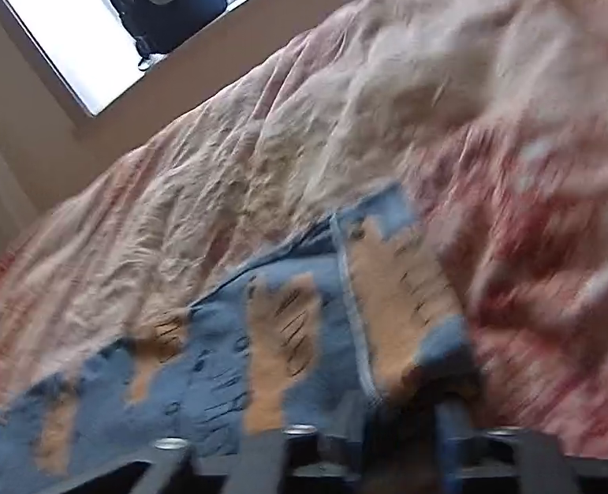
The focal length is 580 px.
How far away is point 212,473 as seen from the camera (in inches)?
3.39

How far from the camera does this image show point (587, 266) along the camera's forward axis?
0.173 meters

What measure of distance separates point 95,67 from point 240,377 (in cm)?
205.3

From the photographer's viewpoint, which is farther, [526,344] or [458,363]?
[526,344]

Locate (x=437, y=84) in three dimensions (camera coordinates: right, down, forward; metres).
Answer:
(0.076, -0.096, 0.332)

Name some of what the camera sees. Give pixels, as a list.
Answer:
- pants (386, 305)

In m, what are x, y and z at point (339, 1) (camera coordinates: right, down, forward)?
(0.087, -0.729, 1.658)

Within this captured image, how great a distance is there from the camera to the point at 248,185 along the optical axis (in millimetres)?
426

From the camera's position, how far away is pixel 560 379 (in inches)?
6.11

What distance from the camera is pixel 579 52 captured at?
248 millimetres

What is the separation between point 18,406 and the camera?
38.2 cm

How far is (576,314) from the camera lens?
0.162m

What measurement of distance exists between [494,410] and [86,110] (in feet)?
6.423

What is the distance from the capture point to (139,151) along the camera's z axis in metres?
0.666

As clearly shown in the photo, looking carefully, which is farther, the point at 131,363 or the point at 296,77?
the point at 296,77

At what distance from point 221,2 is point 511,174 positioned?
1.893 metres

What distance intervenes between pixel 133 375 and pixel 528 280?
21.2cm
